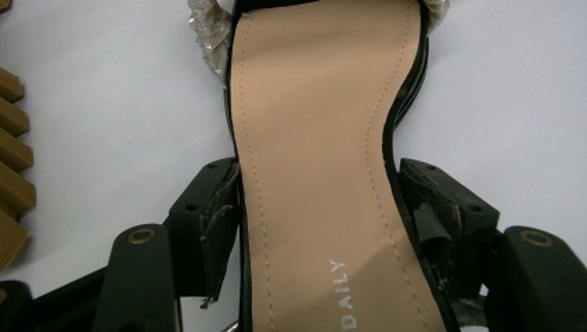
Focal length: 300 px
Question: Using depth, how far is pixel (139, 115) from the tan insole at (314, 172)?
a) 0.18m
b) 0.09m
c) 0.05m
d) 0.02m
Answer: b

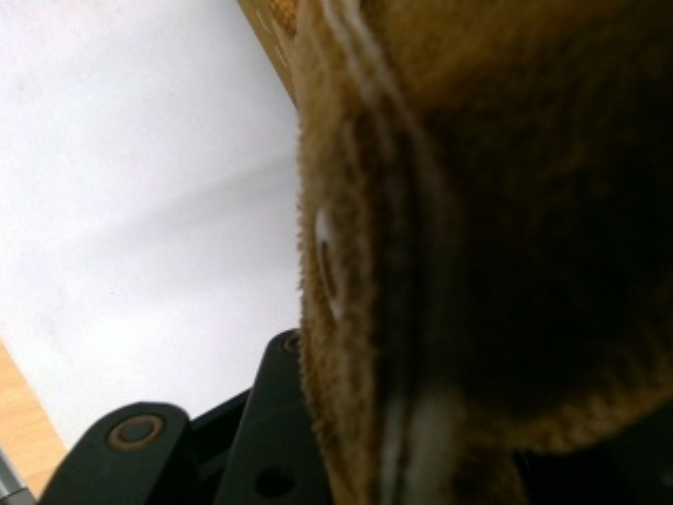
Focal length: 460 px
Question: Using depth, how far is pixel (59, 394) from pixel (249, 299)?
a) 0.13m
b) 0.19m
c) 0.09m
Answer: c

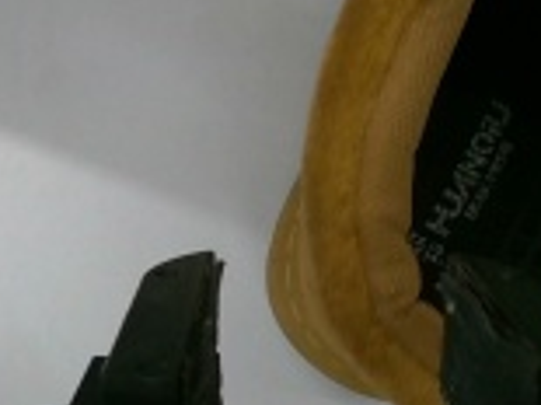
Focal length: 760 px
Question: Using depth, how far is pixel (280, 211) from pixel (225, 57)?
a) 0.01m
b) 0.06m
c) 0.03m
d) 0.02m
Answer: b

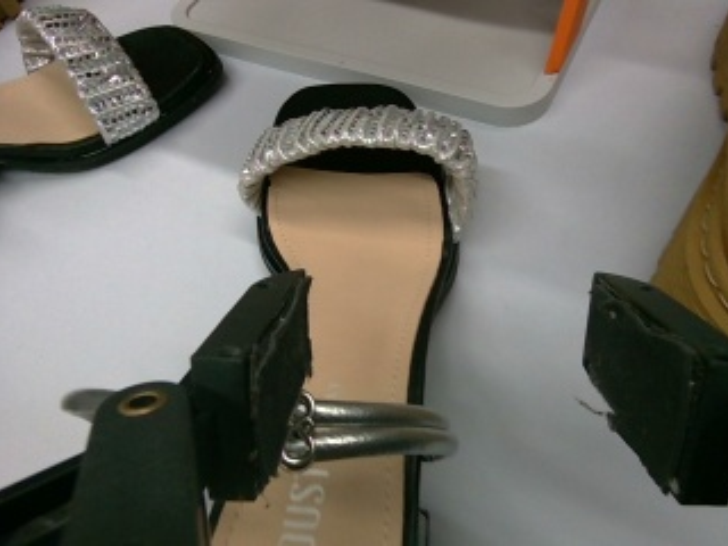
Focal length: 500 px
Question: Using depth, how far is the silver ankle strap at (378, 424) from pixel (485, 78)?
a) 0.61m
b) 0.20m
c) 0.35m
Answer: b

